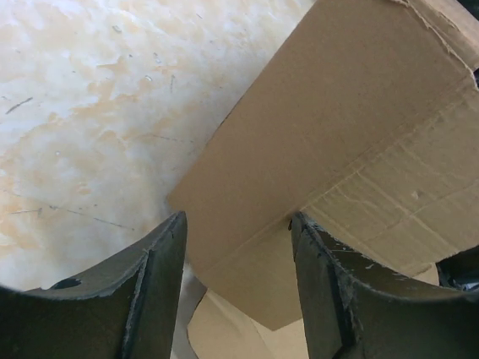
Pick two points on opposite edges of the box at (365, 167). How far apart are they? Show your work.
Actual size ≈ 13.0 cm
Endpoints: (254, 82), (469, 248)
Apparent size = sqrt((469 - 254)^2 + (248 - 82)^2) = 272 px
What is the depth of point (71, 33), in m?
0.243
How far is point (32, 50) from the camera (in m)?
0.220
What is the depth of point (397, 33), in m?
0.118
